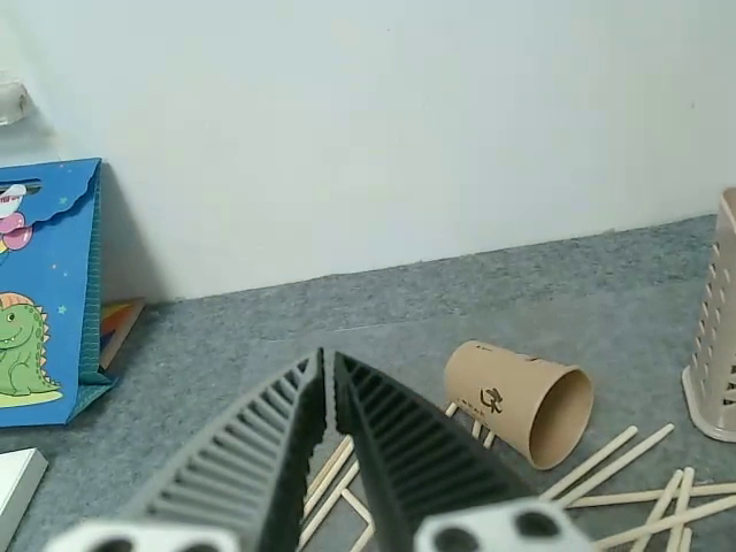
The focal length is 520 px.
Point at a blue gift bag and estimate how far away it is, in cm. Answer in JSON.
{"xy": [46, 289], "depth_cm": 48.7}
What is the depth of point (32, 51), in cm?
47.3
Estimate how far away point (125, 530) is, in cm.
7.3
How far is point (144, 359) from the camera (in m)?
0.542
